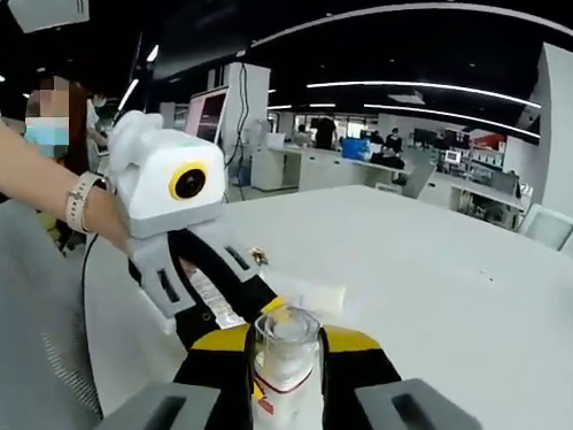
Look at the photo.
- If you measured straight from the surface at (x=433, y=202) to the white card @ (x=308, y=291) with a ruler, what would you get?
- 219.5 cm.
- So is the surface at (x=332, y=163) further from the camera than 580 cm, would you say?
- No.
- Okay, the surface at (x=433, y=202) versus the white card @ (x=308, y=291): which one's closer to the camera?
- The white card @ (x=308, y=291).
